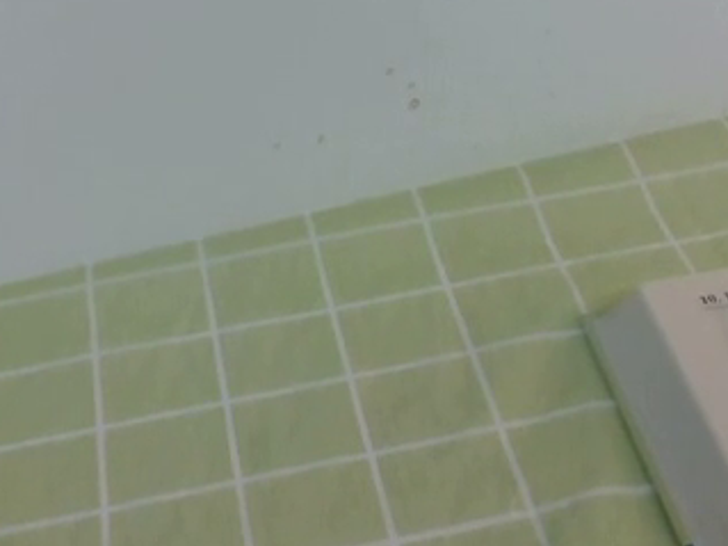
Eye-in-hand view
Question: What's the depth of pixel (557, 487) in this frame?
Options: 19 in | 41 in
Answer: 19 in

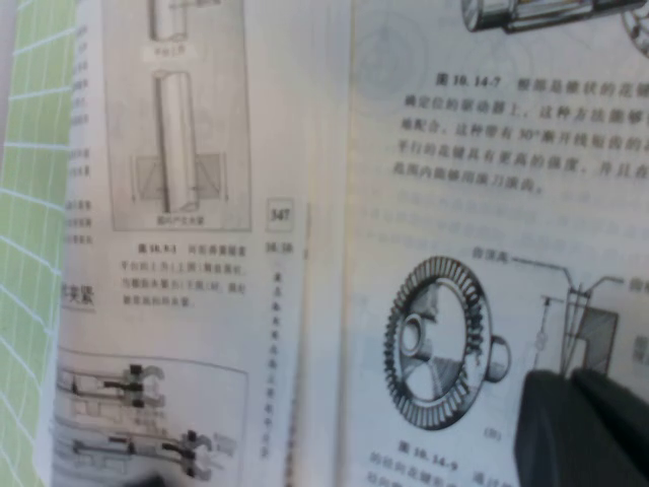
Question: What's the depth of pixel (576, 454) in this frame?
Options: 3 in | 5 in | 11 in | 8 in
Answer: 3 in

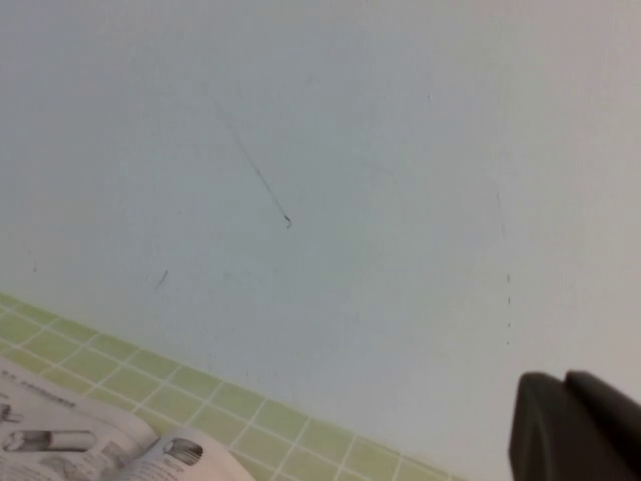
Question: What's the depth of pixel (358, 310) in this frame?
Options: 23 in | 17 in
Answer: 23 in

